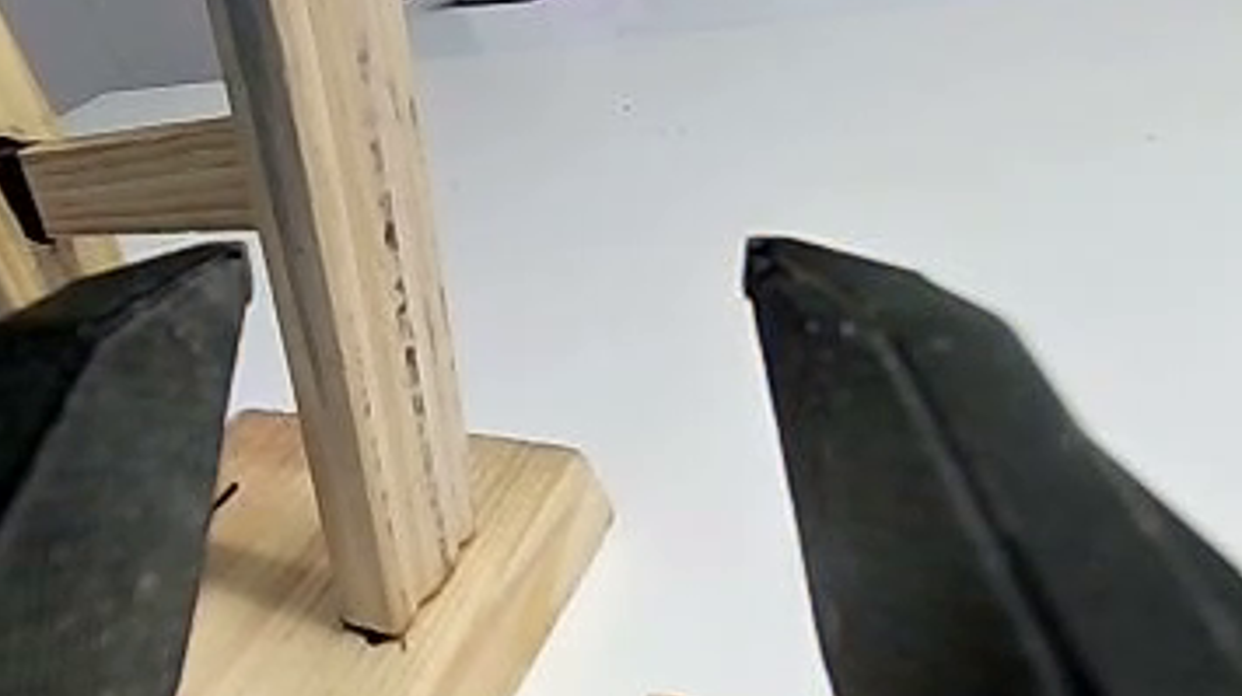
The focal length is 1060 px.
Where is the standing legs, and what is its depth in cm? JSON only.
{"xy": [309, 61], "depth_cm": 18.5}
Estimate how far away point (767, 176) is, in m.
0.417
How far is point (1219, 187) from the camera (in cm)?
31.5
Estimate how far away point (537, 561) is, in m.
0.252
